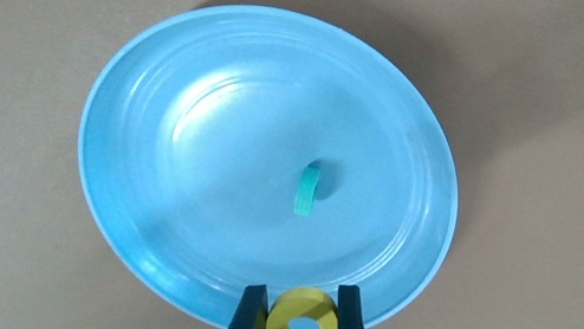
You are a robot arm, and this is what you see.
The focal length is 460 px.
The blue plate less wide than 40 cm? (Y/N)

Y

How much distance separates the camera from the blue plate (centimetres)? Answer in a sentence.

The blue plate has a depth from the camera of 25 cm.

